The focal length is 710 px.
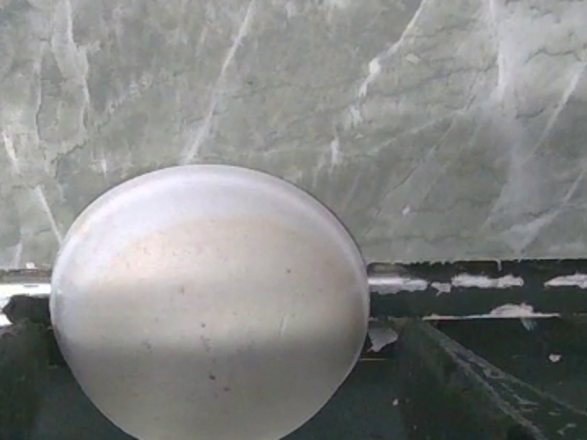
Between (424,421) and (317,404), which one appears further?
(317,404)

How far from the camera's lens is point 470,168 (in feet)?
0.45

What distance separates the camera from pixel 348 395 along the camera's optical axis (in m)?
0.16

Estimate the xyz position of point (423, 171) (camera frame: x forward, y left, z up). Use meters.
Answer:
(0.137, -0.024, 0.009)

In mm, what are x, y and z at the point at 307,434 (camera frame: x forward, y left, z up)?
(160, -3, -49)

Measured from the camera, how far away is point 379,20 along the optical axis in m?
0.12

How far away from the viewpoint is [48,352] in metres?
0.15

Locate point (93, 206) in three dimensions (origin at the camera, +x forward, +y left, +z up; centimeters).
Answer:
(13.3, 3.8, 0.3)

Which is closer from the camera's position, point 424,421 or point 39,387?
point 424,421

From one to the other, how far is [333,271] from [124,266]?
0.127ft

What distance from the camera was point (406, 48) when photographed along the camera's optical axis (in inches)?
4.99

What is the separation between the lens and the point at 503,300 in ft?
0.49

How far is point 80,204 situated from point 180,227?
0.02m

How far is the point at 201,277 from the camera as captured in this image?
12.7cm

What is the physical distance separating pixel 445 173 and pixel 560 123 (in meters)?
0.02

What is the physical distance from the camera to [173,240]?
0.12 m

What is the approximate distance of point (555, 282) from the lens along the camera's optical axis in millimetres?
149

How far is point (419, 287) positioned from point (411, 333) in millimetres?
15

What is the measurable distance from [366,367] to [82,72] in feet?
0.28

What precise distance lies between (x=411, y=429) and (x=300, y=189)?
0.05 metres
